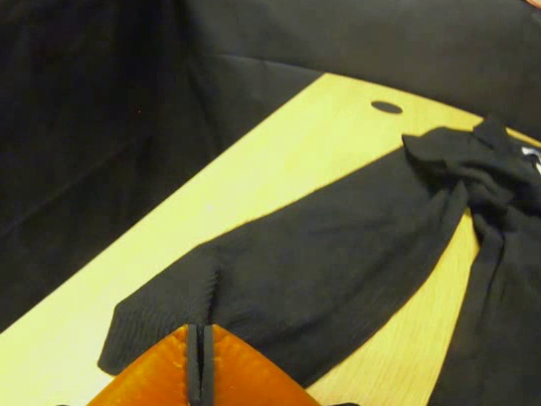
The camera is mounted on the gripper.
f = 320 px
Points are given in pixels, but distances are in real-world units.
(1) So how far is the point at <320, 362> from the point at <51, 371>? Reply in plain English.
Solution: Looks like 5.5 inches.
(2) So how far is the point at <66, 84> from the point at <153, 360>? Reply in plain English.
Solution: Looks like 20.7 inches.
(3) So how far is the point at <233, 277> from the point at <386, 347>? Reply in plain English.
Solution: Looks like 4.0 inches.
(4) How far from the camera would you say the point at <66, 84> is? Reply in plain English.
Solution: Close to 16.2 inches.
(5) How far does the camera sit from the point at <233, 277>? Reply in plain English.
Solution: Depth: 6.9 inches.
(6) Along the viewing direction, how far away is the point at <386, 347>? Reply in plain English.
Solution: It's 6.0 inches away.
(7) closer to camera: the point at <153, 360> or the point at <294, 66>? Reply in plain English.
Solution: The point at <153, 360> is in front.
